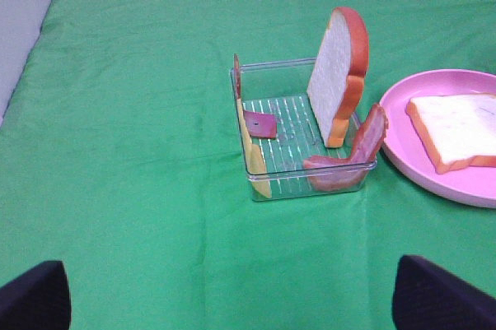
1. How much more must the gripper move forward for its fingers to be level with the bread at (455, 125)?
About 13.9 inches
2. In which lateral direction, left or right, does the bread at (455, 125) sit relative to the gripper?
Right
